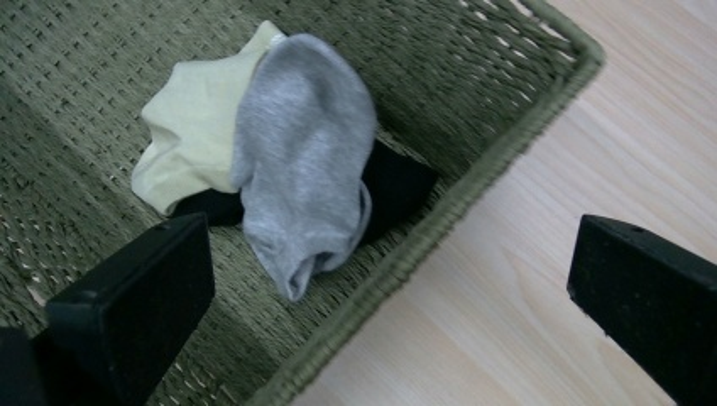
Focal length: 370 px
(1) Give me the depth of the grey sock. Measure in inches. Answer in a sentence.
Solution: The grey sock sits about 7.3 in away.
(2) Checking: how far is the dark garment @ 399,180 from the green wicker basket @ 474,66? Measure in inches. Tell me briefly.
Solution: About 3.0 in, straight-line.
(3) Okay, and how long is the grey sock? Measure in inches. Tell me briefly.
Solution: Approximately 5.5 in.
